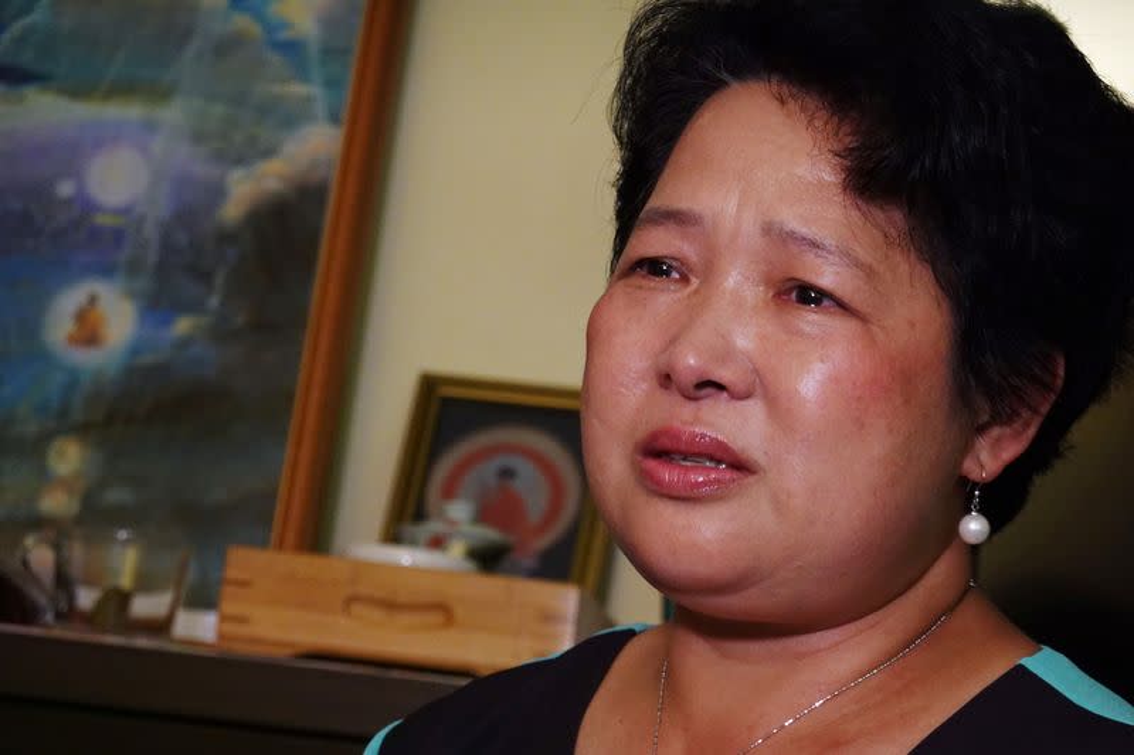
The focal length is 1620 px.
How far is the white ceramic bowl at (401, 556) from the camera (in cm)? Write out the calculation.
Opposite edges: (344, 550), (473, 564)
Real span ≈ 16.7 cm
Span in pixels = √((473 − 344)² + (564 − 550)²) = 130 px
Distance = focal length × real span ÷ span in pixels = 1620 × 16.7 ÷ 130 = 208.1 cm
